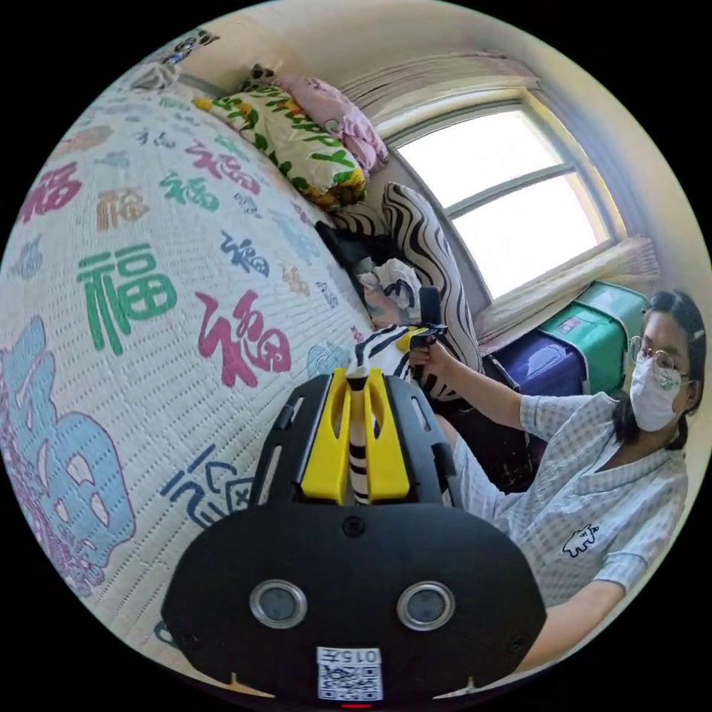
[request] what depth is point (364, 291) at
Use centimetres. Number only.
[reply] 70.0
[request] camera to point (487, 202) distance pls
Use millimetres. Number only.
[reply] 1170
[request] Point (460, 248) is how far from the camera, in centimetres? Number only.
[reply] 123.3
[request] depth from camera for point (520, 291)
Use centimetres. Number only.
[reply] 117.7
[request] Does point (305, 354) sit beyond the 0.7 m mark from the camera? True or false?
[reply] false
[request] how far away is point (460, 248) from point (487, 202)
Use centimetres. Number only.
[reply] 57.8
